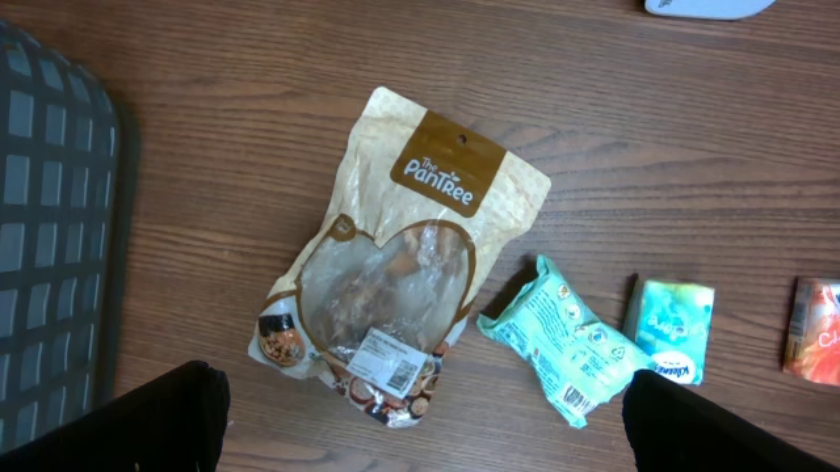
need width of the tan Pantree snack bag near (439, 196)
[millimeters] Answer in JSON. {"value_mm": 129}
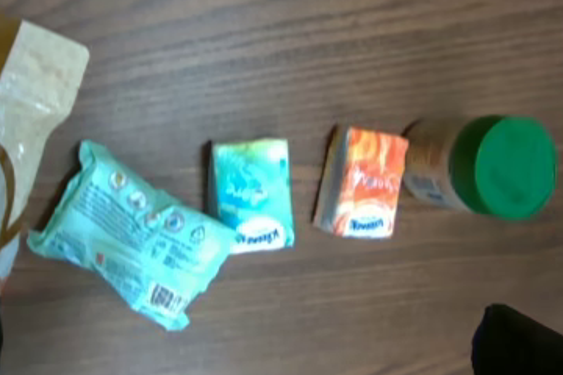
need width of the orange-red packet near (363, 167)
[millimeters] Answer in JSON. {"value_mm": 55}
